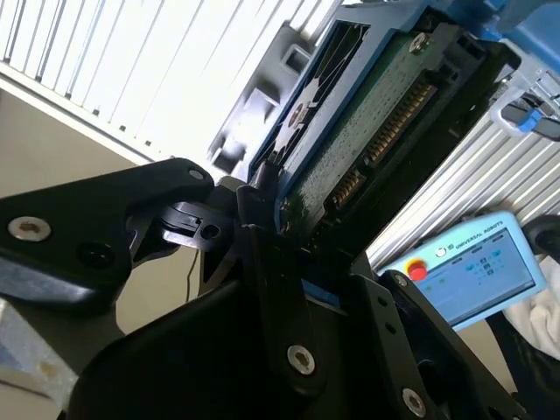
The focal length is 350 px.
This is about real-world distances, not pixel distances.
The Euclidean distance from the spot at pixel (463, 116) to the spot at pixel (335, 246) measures 5.0 centimeters.
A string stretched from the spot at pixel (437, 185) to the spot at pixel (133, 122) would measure 46.9 centimeters.
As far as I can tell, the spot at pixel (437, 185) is 54.0 centimeters from the camera.
